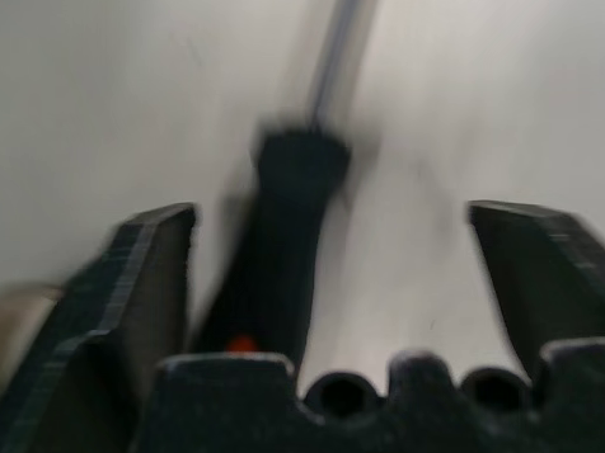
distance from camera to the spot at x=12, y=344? Roughly 11 cm.
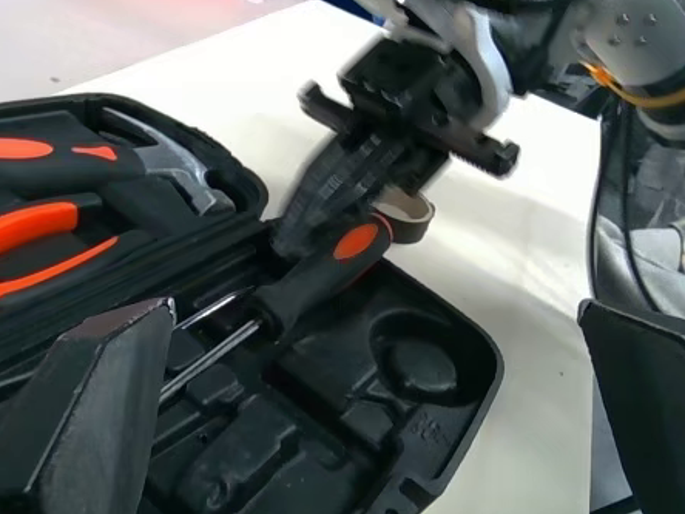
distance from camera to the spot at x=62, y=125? Roughly 31 cm.
